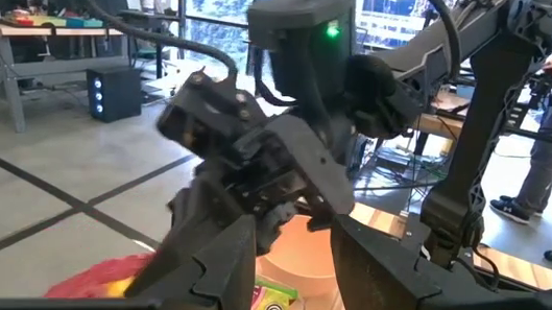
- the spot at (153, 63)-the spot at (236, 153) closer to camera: spot at (236, 153)
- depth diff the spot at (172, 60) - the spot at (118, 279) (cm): 540.8
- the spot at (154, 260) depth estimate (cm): 17.8
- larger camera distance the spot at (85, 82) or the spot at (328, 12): spot at (85, 82)
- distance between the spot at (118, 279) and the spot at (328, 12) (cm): 19.9
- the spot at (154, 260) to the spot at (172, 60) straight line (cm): 587.7
